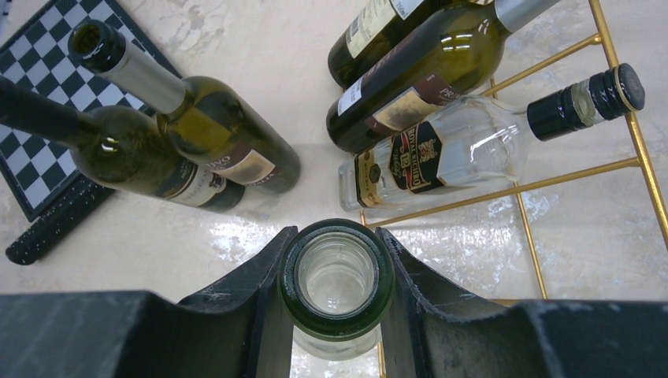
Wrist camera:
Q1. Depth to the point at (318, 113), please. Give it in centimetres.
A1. About 47.5 centimetres.

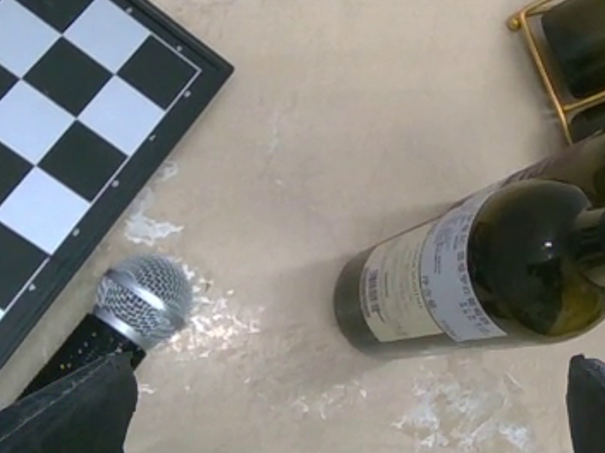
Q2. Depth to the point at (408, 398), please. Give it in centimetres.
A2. About 48.1 centimetres.

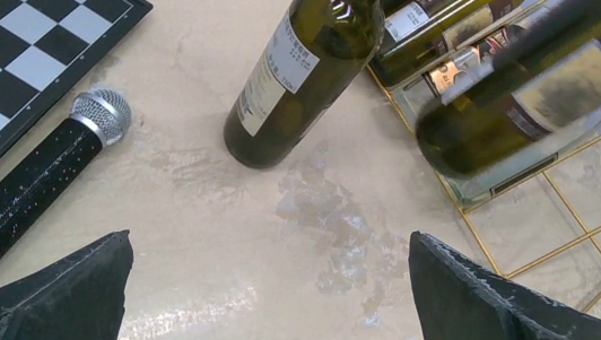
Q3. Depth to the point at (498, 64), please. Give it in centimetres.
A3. About 35.4 centimetres.

